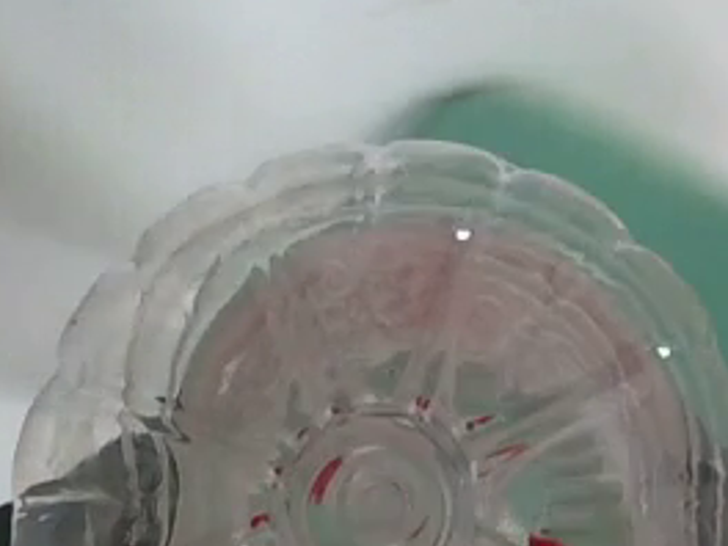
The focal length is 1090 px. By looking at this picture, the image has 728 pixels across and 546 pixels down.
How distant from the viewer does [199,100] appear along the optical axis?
0.342 meters

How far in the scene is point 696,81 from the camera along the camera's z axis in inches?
20.62

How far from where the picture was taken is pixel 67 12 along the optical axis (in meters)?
0.300

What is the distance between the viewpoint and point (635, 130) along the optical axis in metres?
0.513

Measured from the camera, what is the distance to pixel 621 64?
1.561 feet

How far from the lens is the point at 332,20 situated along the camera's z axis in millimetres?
358
